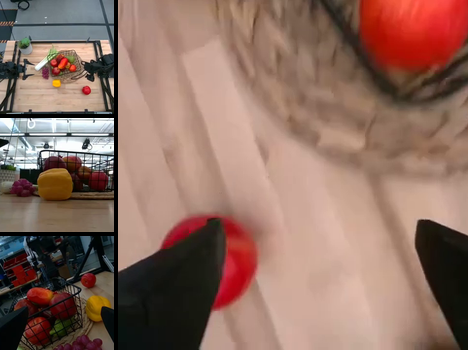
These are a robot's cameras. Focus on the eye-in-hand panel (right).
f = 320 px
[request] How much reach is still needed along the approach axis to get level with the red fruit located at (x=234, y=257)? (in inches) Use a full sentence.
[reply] The axial distance from the jaws to the red fruit located at (x=234, y=257) is 4.3 in.
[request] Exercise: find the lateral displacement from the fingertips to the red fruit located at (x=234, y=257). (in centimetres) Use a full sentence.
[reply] I need to move sideways to line up with the red fruit located at (x=234, y=257), and the move is 5.9 cm left.
